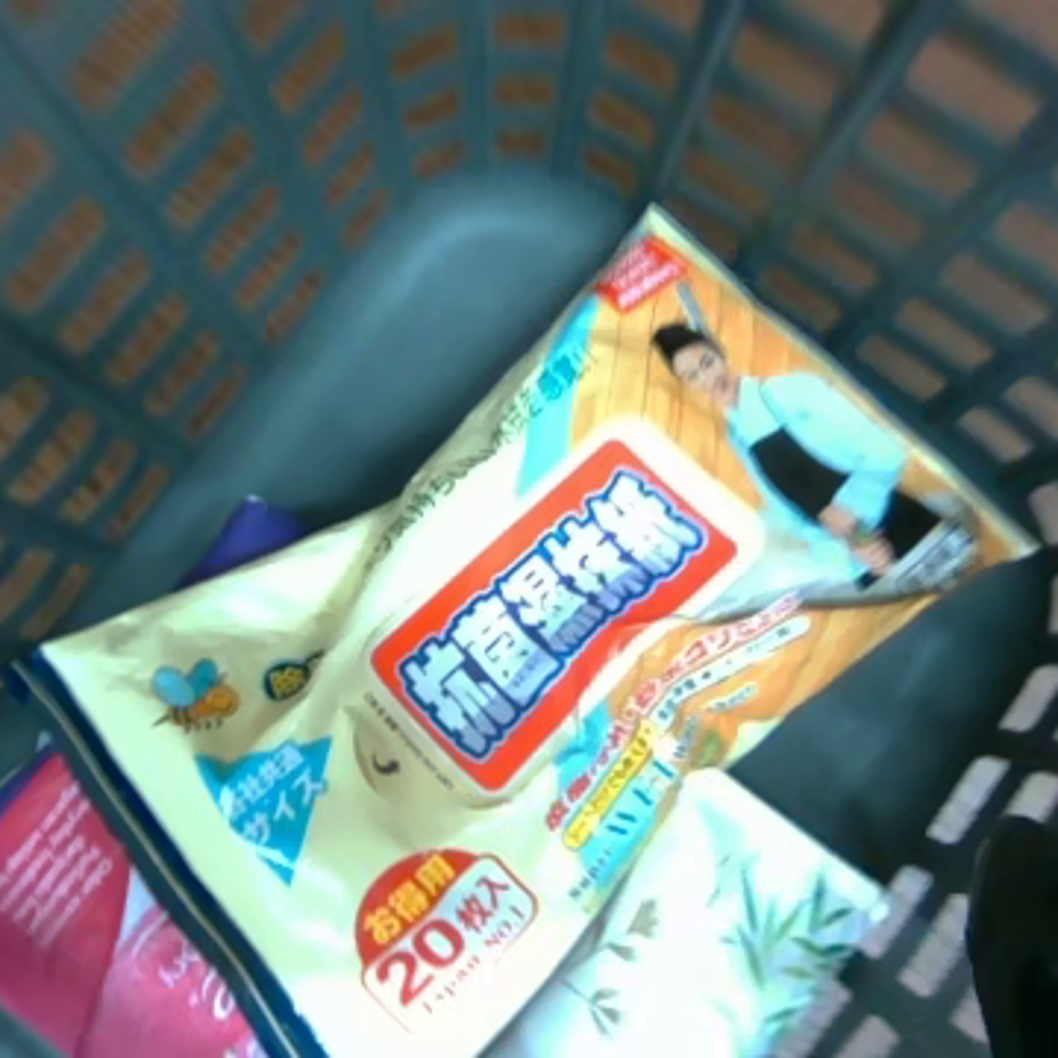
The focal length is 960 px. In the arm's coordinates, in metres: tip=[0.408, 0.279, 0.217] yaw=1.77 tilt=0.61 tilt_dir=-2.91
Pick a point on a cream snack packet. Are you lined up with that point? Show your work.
Cream snack packet: at (392, 730)
Spot straight below the gripper: (463, 765)
Offset right in the picture ≈ -0.017 m
Offset up in the picture ≈ 0.007 m
Picture right, in the arm's axes = (cos(yaw), sin(yaw)) = (cos(1.77), sin(1.77)) = (-0.198, 0.980)
Picture up, in the arm's axes = (-sin(yaw), cos(yaw)) = (-0.980, -0.198)
Move = offset right × picture right + offset up × picture up = -0.017 × (-0.198, 0.980) + 0.007 × (-0.980, -0.198) = (-0.003, -0.018) m
Goal = tip + move = (0.408, 0.279) + (-0.003, -0.018) = (0.405, 0.261) m
Distance to move = √((-0.003)² + (-0.018)²) = 0.018 m
Lined up (within 0.02 m)? 0.018 < 0.02, so yes
